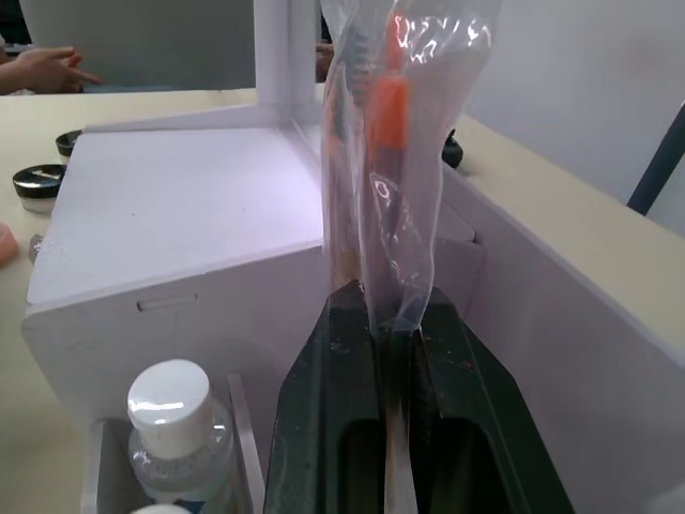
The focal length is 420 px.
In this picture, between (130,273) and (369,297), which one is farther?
(130,273)

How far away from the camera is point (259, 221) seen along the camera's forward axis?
0.596 ft

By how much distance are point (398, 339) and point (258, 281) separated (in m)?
0.096

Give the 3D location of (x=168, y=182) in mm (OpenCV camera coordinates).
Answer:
(-88, -34, 211)

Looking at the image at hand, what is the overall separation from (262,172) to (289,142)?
1.71 inches

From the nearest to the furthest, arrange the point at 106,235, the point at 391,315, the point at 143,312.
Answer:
the point at 391,315
the point at 143,312
the point at 106,235

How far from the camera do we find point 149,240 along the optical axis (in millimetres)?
168

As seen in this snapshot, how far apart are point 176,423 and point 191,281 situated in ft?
0.156

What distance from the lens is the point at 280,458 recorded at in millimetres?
55

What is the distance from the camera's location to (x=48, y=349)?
142 mm

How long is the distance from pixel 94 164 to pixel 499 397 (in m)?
0.233

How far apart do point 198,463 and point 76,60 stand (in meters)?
0.983

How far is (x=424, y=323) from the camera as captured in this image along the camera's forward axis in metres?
0.069

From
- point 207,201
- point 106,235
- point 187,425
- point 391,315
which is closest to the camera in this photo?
point 391,315

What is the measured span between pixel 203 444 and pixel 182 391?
0.019 m

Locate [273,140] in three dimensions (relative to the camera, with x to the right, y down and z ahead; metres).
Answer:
(-0.044, -0.068, 0.260)

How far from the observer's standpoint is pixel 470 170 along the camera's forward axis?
1.816 ft

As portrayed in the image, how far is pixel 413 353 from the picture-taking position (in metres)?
0.067

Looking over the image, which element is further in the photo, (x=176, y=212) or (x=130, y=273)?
(x=176, y=212)

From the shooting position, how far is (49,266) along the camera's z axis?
0.153m

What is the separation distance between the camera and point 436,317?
7.0 centimetres

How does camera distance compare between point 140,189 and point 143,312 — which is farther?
point 140,189

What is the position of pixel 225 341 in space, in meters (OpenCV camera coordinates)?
(-0.047, 0.036, 0.167)
